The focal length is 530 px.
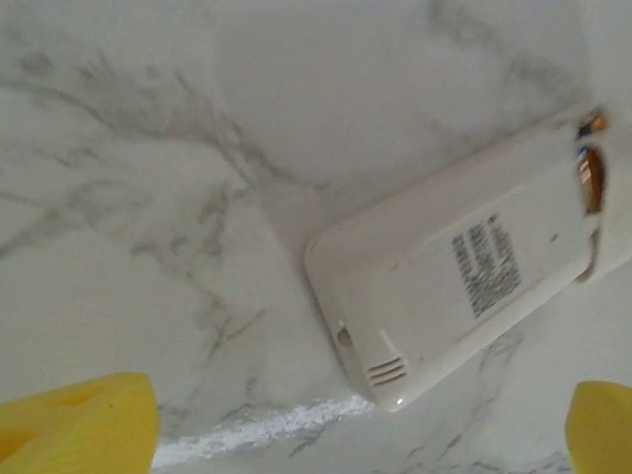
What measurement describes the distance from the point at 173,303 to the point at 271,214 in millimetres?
33

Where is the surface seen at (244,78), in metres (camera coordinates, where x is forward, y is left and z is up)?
(0.133, 0.018, 0.040)

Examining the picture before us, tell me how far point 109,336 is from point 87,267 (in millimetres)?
17

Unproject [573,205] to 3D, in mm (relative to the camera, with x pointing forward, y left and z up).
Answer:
(167, -85, 10)

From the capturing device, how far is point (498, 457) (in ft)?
0.599

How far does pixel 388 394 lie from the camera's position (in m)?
0.140

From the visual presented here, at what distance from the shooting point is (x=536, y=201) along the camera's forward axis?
0.518 ft

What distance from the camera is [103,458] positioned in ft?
0.263

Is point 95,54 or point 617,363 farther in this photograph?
point 617,363

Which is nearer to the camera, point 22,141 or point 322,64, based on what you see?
point 22,141

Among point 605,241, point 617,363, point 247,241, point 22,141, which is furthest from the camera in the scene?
point 617,363

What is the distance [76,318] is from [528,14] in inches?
6.59

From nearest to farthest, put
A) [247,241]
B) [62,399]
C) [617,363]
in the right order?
1. [62,399]
2. [247,241]
3. [617,363]

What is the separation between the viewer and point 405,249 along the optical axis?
0.137 meters

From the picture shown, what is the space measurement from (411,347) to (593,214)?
0.281ft

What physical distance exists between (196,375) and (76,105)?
0.225ft

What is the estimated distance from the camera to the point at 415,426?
0.165 meters

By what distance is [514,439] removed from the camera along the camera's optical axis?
18.6 cm

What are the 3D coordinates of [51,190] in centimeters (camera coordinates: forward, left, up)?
(11.6, 5.6, 1.0)

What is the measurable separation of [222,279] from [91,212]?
0.034m

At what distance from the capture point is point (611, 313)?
207mm

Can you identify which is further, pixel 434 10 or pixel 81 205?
pixel 434 10

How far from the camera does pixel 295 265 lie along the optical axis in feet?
0.469
